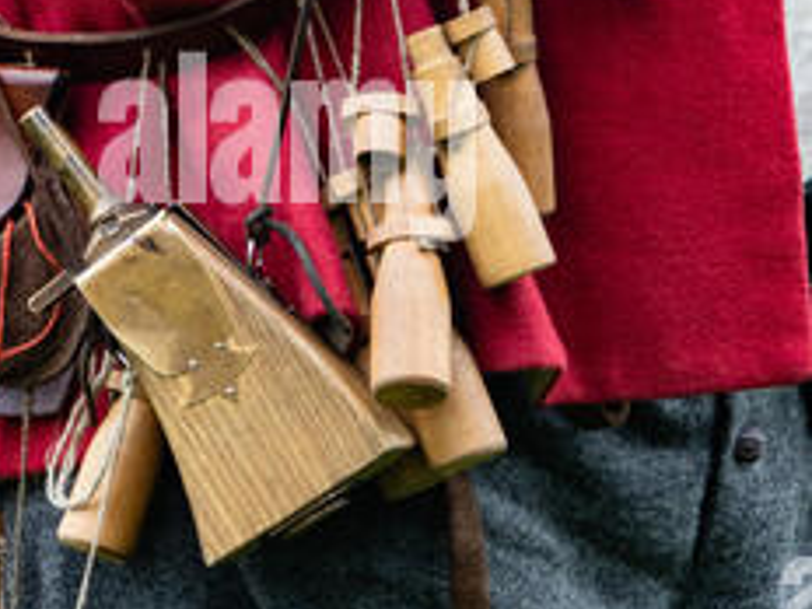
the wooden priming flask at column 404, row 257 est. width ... 0.03 metres
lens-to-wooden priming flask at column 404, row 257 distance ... 1.34 metres
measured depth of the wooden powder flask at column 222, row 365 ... 1.34 metres
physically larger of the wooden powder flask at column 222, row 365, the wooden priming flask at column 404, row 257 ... the wooden powder flask
